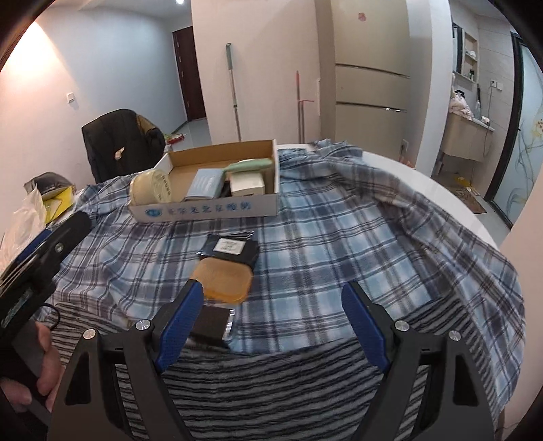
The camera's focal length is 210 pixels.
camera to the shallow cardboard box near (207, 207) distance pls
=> 27.5 centimeters
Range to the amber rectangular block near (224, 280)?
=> 19.9 centimeters
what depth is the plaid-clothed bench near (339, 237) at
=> 25.2 centimeters
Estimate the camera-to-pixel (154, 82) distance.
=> 234.4 centimeters
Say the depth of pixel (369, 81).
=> 91.2 centimeters
